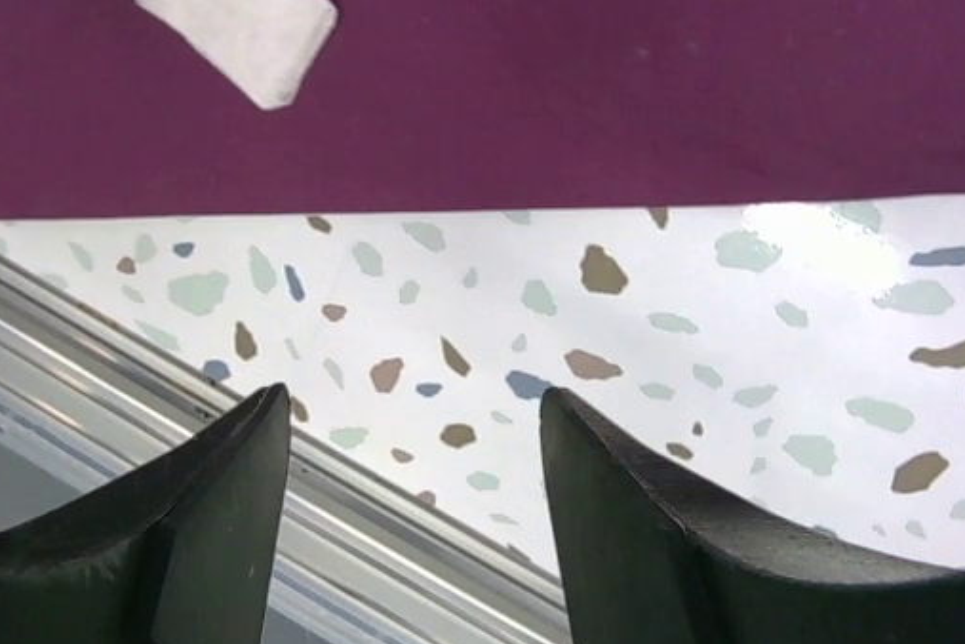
Prompt: How much space is there between your fingertips and the cloth at pixel (x=581, y=27)?
Response: About 135 millimeters

